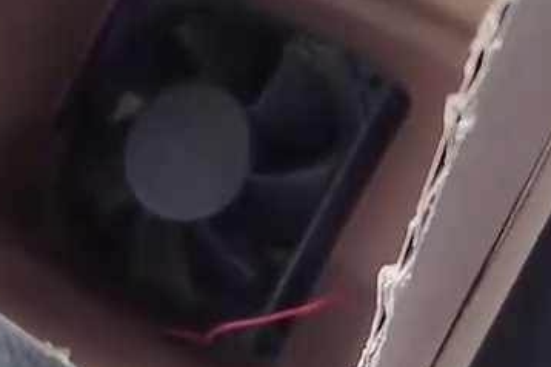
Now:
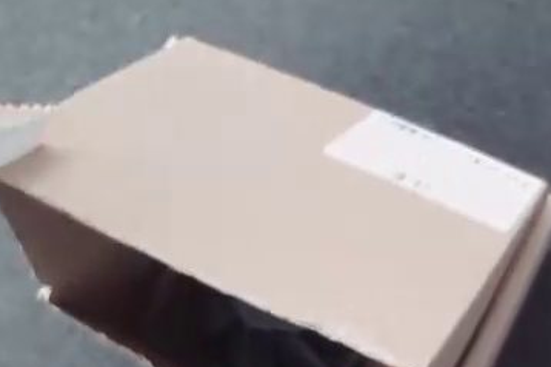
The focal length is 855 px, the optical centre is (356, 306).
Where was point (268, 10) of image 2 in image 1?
out of view
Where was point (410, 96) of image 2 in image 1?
out of view
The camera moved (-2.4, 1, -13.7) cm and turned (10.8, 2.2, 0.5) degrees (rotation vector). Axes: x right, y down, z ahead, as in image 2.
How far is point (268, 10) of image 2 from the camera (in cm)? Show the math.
In image 1: out of view, so can't triangulate
Depth by eye ≈ 43.5 cm
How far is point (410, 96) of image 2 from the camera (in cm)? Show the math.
In image 1: out of view, so can't triangulate
Depth by eye ≈ 41.3 cm
